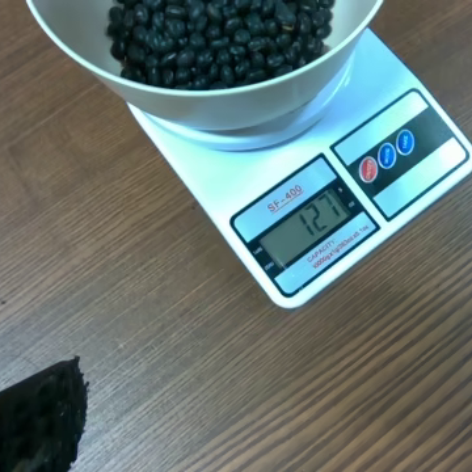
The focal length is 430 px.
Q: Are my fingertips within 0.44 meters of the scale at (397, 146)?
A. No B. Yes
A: B
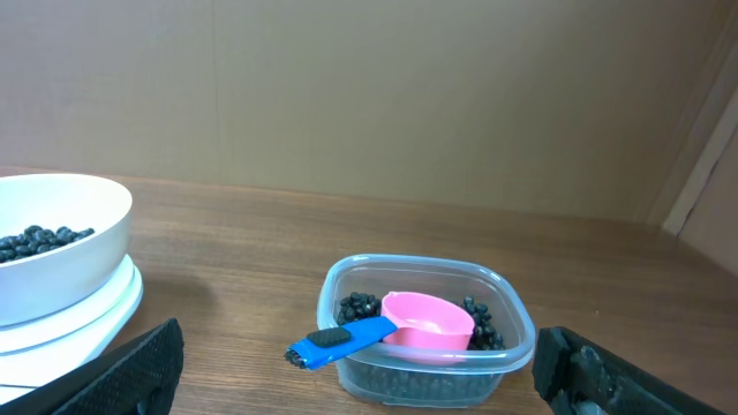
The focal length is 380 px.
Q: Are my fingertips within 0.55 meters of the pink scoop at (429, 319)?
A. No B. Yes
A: B
